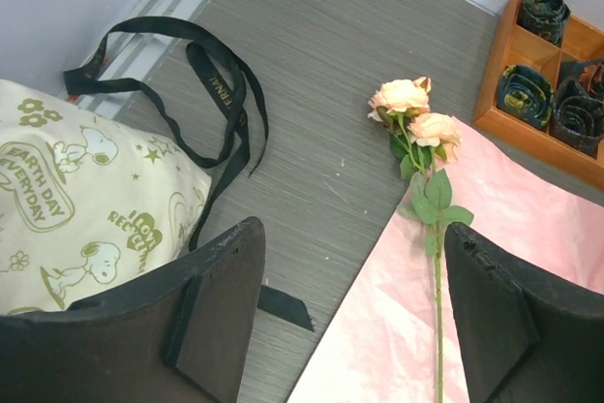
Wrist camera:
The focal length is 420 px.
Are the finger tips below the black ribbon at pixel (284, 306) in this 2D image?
no
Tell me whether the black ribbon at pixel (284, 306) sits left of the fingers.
yes
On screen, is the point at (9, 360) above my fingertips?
no
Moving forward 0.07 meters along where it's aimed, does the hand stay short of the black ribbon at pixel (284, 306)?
yes
